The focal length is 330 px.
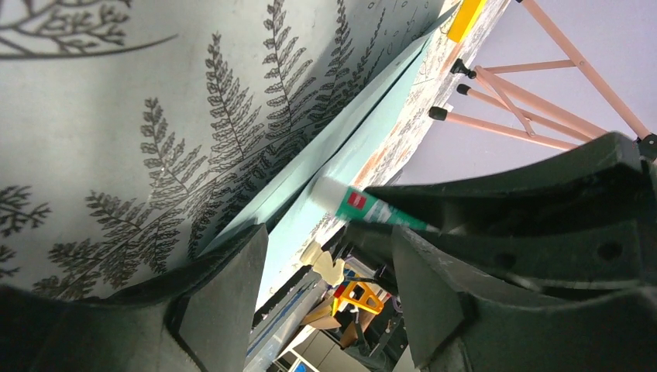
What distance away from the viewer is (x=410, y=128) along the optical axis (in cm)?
44.2

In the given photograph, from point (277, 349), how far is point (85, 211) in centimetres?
72.7

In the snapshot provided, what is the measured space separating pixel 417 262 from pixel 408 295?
0.017m

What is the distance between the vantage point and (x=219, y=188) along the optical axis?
102 mm

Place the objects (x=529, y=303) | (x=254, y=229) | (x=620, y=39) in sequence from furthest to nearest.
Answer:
(x=620, y=39), (x=254, y=229), (x=529, y=303)

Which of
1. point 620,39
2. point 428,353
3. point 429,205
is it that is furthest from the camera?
point 620,39

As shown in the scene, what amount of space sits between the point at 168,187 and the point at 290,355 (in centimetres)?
482.8

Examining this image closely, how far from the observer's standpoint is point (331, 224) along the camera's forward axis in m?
0.338

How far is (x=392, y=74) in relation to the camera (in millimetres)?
169

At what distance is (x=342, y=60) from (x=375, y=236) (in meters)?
0.085

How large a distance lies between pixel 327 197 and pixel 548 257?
0.102 meters

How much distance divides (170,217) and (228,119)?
0.099 ft

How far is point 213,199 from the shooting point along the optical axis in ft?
0.335

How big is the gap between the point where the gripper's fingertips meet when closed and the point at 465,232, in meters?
0.079

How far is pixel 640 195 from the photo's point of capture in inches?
4.82

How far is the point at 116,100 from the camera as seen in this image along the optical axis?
0.055 m

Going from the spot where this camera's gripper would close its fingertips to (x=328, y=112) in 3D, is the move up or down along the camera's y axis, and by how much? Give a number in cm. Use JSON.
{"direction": "up", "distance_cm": 5.2}

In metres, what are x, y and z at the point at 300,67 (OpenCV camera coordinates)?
(-0.009, -0.037, 0.100)

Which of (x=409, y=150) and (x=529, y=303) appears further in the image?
(x=409, y=150)

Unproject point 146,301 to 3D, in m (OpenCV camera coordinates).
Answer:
(-0.034, 0.021, 0.062)

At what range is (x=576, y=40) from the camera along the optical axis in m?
0.638

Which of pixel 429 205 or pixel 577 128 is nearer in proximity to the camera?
pixel 429 205

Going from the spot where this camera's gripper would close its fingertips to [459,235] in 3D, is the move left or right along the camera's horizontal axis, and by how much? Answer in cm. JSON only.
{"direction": "right", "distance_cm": 5.9}

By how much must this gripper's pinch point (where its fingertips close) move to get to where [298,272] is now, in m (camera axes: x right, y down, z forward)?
(-0.032, 0.072, 0.216)

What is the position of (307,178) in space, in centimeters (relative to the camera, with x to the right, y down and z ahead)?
(-1.1, -0.5, 16.7)

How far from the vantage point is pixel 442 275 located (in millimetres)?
87

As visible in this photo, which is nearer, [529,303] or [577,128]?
[529,303]
